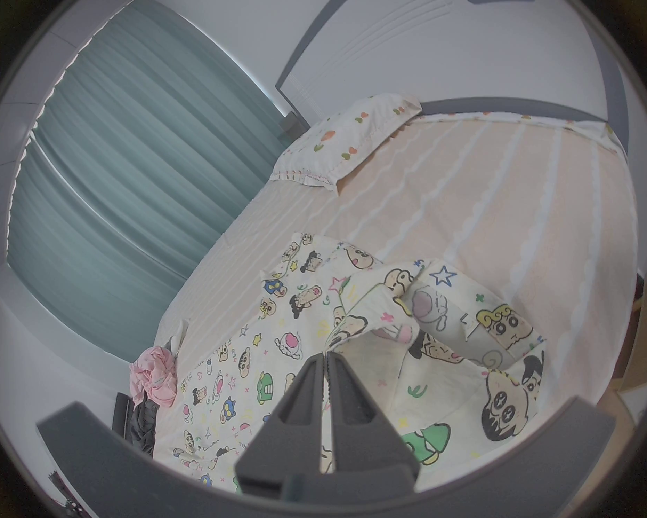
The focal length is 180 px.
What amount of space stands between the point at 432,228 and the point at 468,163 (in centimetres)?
15.7

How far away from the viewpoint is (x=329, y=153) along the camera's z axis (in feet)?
1.369

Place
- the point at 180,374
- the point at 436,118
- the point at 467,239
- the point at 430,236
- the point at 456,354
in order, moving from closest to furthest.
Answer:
the point at 456,354, the point at 467,239, the point at 430,236, the point at 436,118, the point at 180,374

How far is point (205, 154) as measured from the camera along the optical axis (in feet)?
3.677

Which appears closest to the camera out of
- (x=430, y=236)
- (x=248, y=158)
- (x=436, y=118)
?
(x=430, y=236)

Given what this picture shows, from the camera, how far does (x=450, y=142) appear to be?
28.3cm

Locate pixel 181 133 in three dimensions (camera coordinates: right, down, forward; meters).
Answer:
(-1.066, -0.950, 0.957)

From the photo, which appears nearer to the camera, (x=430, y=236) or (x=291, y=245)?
(x=430, y=236)

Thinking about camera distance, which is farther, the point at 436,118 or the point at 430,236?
the point at 436,118

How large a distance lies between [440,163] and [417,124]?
0.256 metres

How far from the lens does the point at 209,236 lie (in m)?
1.374

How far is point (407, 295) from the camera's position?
177 mm

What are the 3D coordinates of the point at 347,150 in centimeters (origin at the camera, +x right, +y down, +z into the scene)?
(6.2, -27.0, 41.1)

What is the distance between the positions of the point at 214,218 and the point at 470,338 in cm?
165.1

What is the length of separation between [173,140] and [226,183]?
56.0 centimetres

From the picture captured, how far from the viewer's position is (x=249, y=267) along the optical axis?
50.1 cm

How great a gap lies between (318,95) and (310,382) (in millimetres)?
1085

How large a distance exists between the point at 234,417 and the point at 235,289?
0.330 m

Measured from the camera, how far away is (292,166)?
0.674m

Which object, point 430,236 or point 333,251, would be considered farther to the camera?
point 333,251

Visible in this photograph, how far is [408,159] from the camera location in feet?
1.087

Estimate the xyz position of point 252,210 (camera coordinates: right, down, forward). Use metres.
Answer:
(-0.382, -0.262, 0.924)

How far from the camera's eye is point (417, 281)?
0.177 metres
